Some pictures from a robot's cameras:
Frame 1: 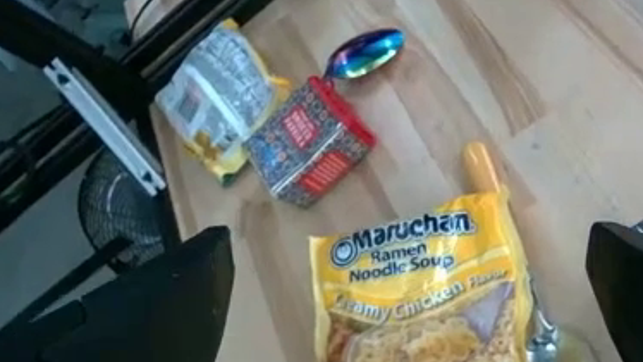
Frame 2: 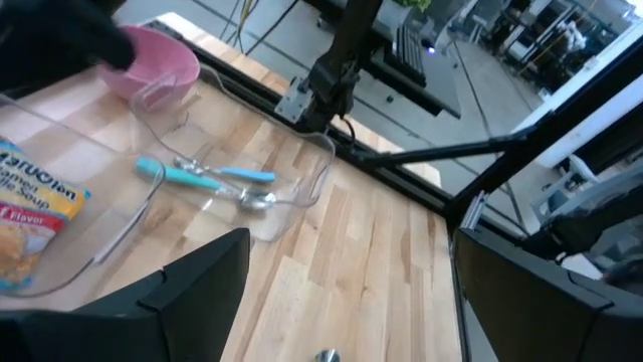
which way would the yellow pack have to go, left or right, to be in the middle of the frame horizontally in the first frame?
left

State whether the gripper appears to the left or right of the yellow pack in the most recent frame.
right

